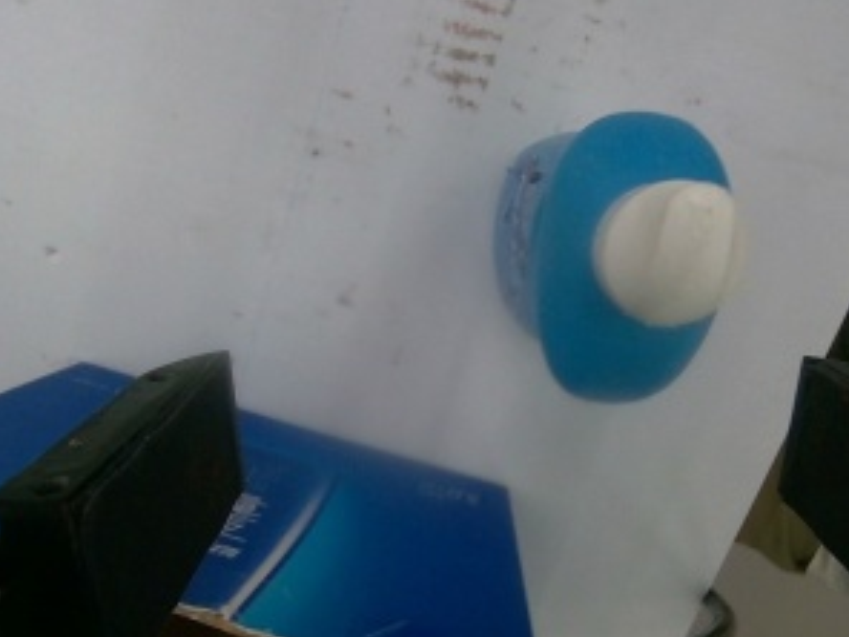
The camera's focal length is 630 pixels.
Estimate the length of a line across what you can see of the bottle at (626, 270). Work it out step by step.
Actual size ~ 7.4 cm
Opposite edges: (578, 133), (666, 385)
Size in the image = sqrt((666 - 578)**2 + (385 - 133)**2) = 267 px
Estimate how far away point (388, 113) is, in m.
0.31
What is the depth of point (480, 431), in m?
0.34
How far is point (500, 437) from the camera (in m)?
0.35
